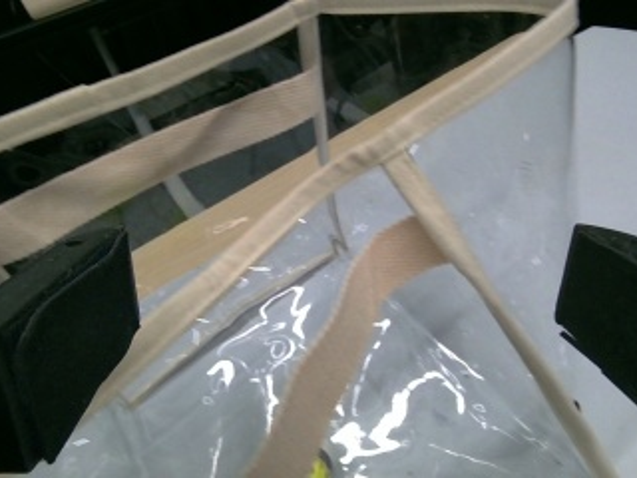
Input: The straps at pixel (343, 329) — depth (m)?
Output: 0.148
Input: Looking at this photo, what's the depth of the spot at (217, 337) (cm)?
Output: 33.1
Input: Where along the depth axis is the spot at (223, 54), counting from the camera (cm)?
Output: 19.2
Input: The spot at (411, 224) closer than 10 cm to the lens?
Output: no
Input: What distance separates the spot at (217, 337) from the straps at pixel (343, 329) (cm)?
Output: 20.7
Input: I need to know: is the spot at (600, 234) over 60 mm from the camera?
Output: yes
